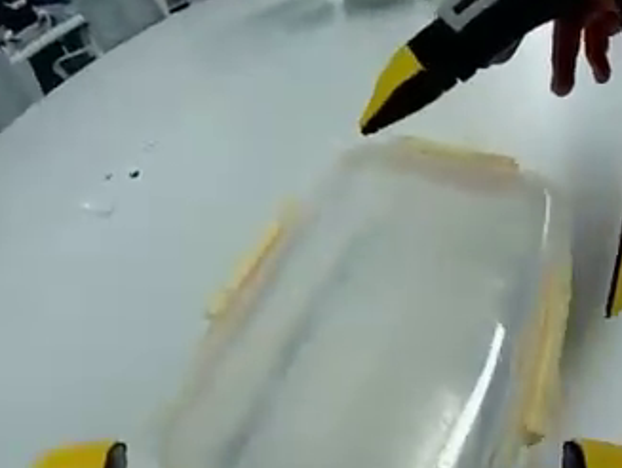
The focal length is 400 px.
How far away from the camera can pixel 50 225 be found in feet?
1.10

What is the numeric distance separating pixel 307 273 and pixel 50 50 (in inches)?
114.87

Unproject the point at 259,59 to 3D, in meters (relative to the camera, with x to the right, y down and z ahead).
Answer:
(-0.073, -0.232, 0.503)

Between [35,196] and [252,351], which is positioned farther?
[35,196]

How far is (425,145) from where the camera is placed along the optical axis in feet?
0.98

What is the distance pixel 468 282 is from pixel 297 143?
0.19 meters

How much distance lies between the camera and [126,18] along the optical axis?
6.664 feet

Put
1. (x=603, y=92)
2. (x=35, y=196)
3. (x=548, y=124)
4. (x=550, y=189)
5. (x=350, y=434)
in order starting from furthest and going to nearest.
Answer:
(x=35, y=196), (x=603, y=92), (x=548, y=124), (x=550, y=189), (x=350, y=434)

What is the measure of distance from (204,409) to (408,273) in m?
0.13

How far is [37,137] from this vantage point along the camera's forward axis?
0.54m

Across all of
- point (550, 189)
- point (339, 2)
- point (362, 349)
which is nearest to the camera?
point (362, 349)

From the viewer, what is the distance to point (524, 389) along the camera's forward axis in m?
0.16

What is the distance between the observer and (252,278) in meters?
0.24

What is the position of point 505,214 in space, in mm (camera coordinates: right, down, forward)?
(123, -14, 236)

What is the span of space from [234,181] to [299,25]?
41.4cm

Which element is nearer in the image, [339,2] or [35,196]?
[35,196]

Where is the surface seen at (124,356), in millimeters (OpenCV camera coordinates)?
(-113, 70, 215)

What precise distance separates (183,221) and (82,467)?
0.735 ft

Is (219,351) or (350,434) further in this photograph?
(219,351)

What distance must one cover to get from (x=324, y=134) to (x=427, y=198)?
4.67 inches

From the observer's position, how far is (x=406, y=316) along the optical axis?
0.656ft

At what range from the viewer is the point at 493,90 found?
35.2cm

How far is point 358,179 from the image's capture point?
0.28 metres
